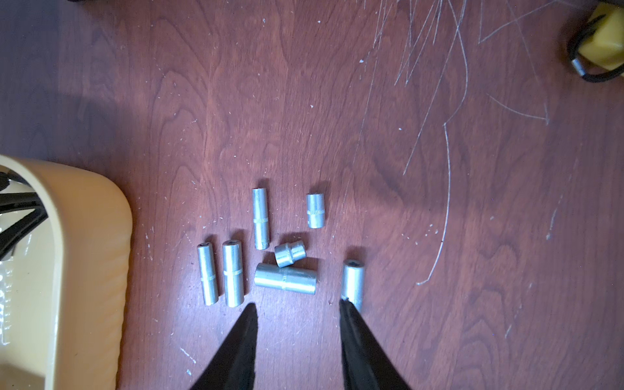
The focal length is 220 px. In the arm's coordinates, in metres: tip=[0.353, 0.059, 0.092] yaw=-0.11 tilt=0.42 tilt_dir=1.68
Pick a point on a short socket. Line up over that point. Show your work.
Short socket: pixel (291, 251)
Where the gripper would land: (314, 254)
Gap right in the picture ~ -0.017 m
Gap up in the picture ~ 0.006 m
Picture right, in the arm's axes = (cos(yaw), sin(yaw)) = (cos(-0.11), sin(-0.11)) = (0.994, -0.110)
Picture up, in the arm's axes = (-sin(yaw), cos(yaw)) = (0.110, 0.994)
Move = gap right * picture right + gap up * picture up = -0.017 * (0.994, -0.110) + 0.006 * (0.110, 0.994) = (-0.016, 0.008) m
Goal = tip + move = (0.353, 0.059) + (-0.016, 0.008) = (0.337, 0.067) m
Distance to move = sqrt((-0.016)**2 + 0.008**2) = 0.018 m
Lined up before moving (within 0.02 m)? 0.018 < 0.02, so yes
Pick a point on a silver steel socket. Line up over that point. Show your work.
Silver steel socket: pixel (289, 279)
Where the gripper would land: (314, 254)
Gap right in the picture ~ -0.018 m
Gap up in the picture ~ -0.013 m
Picture right, in the arm's axes = (cos(yaw), sin(yaw)) = (cos(-0.11), sin(-0.11)) = (0.994, -0.110)
Picture up, in the arm's axes = (-sin(yaw), cos(yaw)) = (0.110, 0.994)
Move = gap right * picture right + gap up * picture up = -0.018 * (0.994, -0.110) + (-0.013) * (0.110, 0.994) = (-0.019, -0.011) m
Goal = tip + move = (0.353, 0.059) + (-0.019, -0.011) = (0.334, 0.048) m
Distance to move = sqrt((-0.019)**2 + (-0.011)**2) = 0.022 m
Lined up before moving (within 0.02 m)? 0.022 >= 0.02, so no
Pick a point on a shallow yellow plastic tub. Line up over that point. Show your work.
Shallow yellow plastic tub: pixel (63, 274)
Where the gripper would land: (314, 254)
Gap right in the picture ~ -0.154 m
Gap up in the picture ~ 0.000 m
Picture right, in the arm's axes = (cos(yaw), sin(yaw)) = (cos(-0.11), sin(-0.11)) = (0.994, -0.110)
Picture up, in the arm's axes = (-sin(yaw), cos(yaw)) = (0.110, 0.994)
Move = gap right * picture right + gap up * picture up = -0.154 * (0.994, -0.110) + 0.000 * (0.110, 0.994) = (-0.153, 0.017) m
Goal = tip + move = (0.353, 0.059) + (-0.153, 0.017) = (0.200, 0.076) m
Distance to move = sqrt((-0.153)**2 + 0.017**2) = 0.154 m
Lined up before moving (within 0.02 m)? 0.154 >= 0.02, so no
